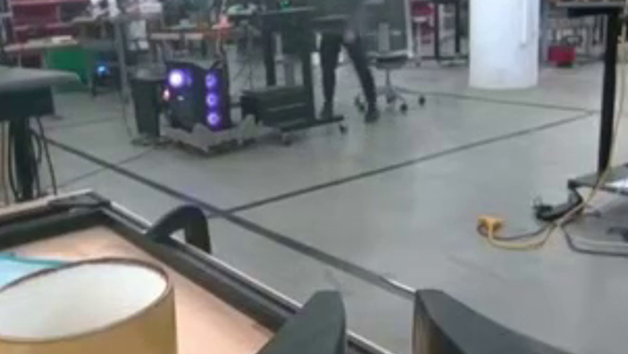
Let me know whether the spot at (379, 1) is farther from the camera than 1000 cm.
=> No.
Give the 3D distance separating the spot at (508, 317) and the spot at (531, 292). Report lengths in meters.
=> Roughly 0.217 m.
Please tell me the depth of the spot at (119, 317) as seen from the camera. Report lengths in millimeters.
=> Roughly 306 mm.
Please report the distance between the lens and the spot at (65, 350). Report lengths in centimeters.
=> Roughly 29.0 cm.
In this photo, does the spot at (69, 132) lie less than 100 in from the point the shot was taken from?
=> No.
